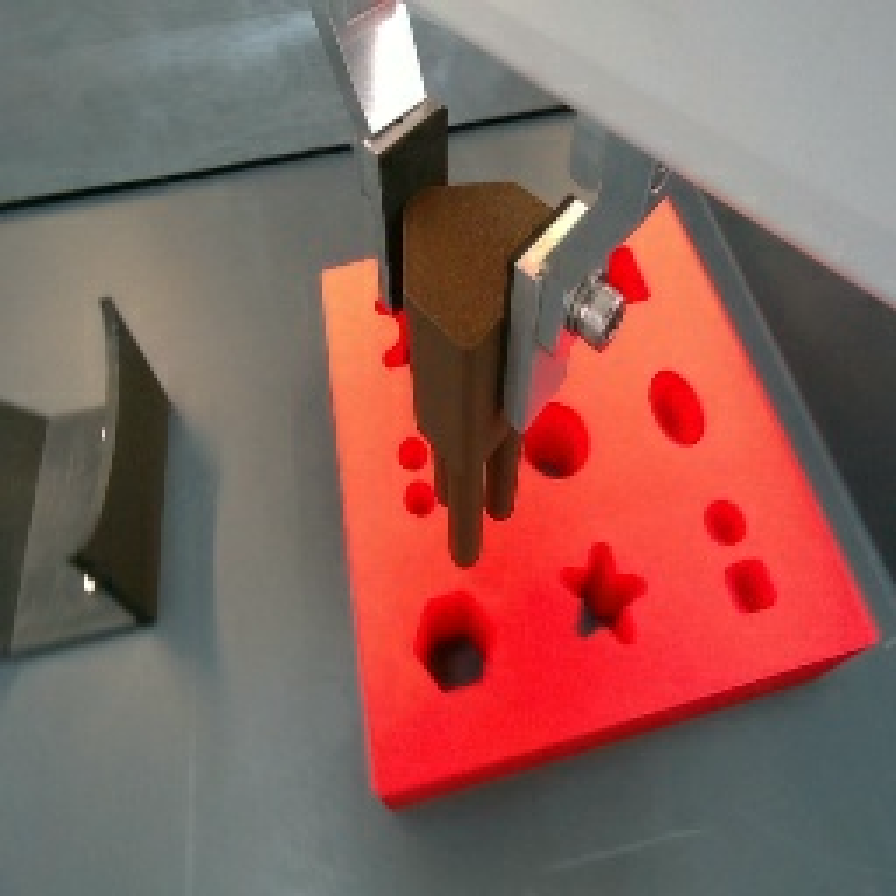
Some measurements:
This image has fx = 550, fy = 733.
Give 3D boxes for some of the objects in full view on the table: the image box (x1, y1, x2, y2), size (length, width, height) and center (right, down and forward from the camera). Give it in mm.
1. red block with holes: [322, 206, 875, 805]; [228, 221, 50]; [59, 9, 308] mm

